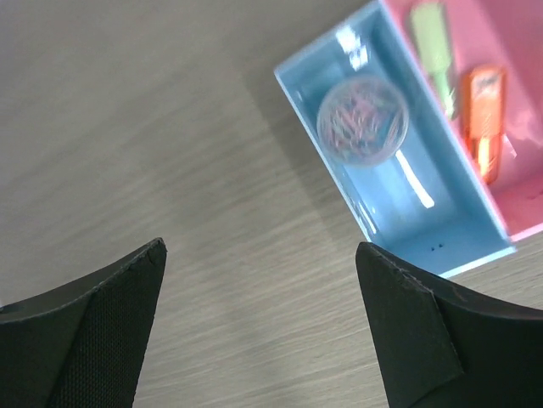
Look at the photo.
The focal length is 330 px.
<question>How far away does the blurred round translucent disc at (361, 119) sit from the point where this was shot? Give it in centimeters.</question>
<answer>about 23 cm</answer>
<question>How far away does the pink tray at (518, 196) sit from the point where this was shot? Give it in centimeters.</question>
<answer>about 25 cm</answer>
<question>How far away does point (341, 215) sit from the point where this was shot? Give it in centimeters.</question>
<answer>about 29 cm</answer>
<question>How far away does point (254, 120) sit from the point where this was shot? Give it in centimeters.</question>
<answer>about 29 cm</answer>
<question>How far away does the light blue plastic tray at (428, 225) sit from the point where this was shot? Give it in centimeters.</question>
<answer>about 27 cm</answer>
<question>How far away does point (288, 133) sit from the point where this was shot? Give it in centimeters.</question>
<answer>about 29 cm</answer>
